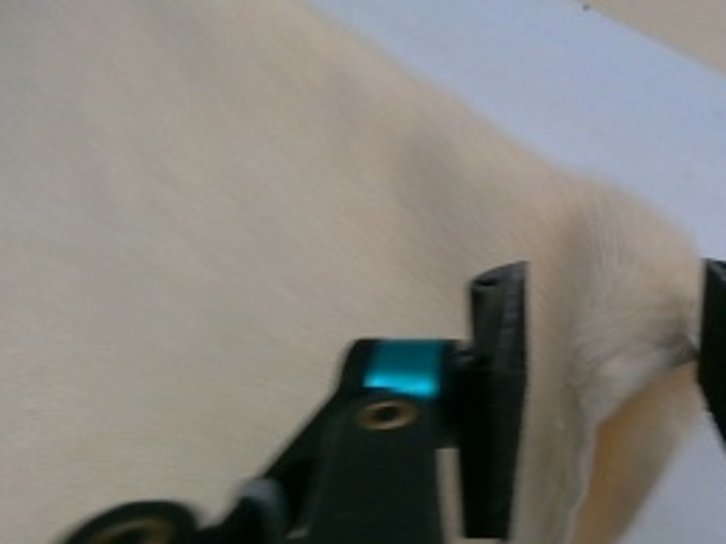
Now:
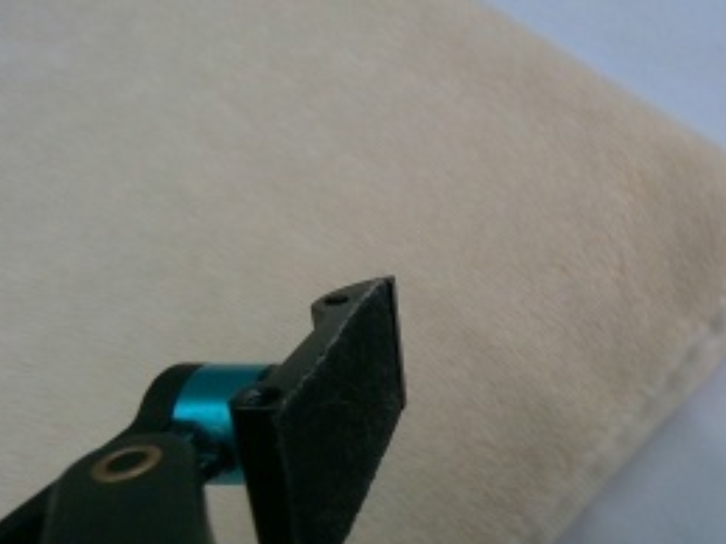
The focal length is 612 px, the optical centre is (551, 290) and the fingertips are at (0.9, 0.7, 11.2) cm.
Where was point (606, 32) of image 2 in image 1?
[581, 160]
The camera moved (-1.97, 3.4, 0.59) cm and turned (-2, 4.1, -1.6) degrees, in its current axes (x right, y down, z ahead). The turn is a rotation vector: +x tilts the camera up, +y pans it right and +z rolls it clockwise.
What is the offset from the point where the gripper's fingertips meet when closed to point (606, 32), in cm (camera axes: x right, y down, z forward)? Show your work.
Same point in image 1: (581, 160)
Lens distortion: small
Without the rotation = (581, 160) rotated by (2, -4.1, 1.6) degrees = (541, 138)
Parallax in y = 138 − 32 = 106 px
Pixels from centre = 138 − 290 = -152 px
Depth = (focal length × move down − pixels from centre × move ahead) / parallax = (612 × 3.4 − (-152) × 0.59) / 106 = (2080.8 − (-89.68)) / 106 = 2170.48 / 106 = 20.5 cm
Right of the camera = (x − centre x) × depth / focal length = (606 − 551) × 20.5 / 612 = 1.8 cm
Down from the camera = (y − centre y) × depth / focal length = (32 − 290) × 20.5 / 612 = -8.6 cm
Offset = (right, down, depth) − fingertips = (1.8, -8.6, 20.5) − (0.9, 0.7, 11.2) = (0.9, -9.3, 9.3) cm
Between the fingers? no
